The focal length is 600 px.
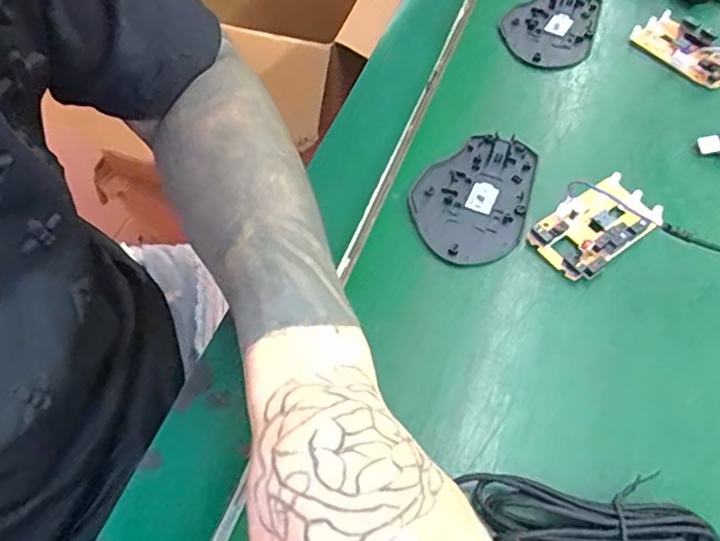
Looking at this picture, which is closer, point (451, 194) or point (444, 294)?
point (444, 294)

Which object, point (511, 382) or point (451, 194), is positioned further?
point (451, 194)

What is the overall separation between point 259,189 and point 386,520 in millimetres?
166

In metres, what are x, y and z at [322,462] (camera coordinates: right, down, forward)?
(-0.013, 0.069, 0.215)

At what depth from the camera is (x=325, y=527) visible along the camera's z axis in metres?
0.200

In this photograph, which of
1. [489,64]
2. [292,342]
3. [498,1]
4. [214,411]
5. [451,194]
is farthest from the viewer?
[498,1]

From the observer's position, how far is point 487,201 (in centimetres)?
38.8

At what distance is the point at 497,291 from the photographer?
0.354m

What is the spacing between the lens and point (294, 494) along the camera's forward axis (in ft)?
0.686

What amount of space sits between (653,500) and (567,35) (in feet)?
1.213

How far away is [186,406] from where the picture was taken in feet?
1.009

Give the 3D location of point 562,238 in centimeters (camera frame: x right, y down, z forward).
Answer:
(12.4, -2.0, 36.7)

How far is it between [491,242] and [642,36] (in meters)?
0.254

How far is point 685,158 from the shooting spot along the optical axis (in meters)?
0.415

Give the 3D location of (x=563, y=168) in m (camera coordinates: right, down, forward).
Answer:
(0.136, -0.068, 0.402)

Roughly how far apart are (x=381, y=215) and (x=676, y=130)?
0.222m

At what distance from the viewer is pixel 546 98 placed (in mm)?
453

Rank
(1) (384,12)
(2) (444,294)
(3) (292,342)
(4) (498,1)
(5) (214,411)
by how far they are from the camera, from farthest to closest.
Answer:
(1) (384,12) > (4) (498,1) > (2) (444,294) > (5) (214,411) > (3) (292,342)

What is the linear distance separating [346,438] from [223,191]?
5.47 inches

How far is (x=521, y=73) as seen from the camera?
0.472 meters

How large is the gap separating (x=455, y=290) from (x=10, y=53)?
24.9 cm

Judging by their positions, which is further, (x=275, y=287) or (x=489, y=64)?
(x=489, y=64)

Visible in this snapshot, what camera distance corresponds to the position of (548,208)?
38.1 cm
